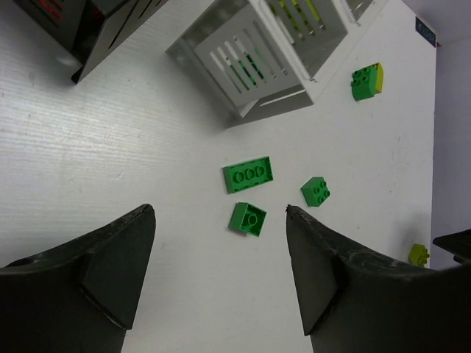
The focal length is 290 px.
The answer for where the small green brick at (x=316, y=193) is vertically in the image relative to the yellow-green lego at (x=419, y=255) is up.
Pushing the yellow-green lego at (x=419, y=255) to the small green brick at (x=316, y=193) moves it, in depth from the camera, closer
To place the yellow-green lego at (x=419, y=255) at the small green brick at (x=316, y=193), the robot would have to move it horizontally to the left in the image.
